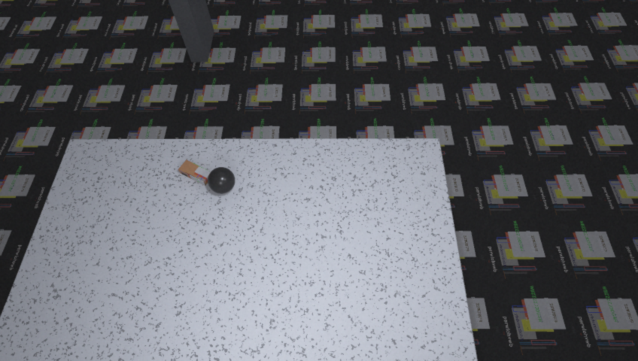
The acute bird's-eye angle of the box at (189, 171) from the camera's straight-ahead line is 60°.
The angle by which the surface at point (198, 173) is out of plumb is 89°.
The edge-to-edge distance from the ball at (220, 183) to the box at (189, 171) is 13 millimetres.
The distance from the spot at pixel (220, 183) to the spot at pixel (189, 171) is 115 millimetres.
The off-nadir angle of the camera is 31°.
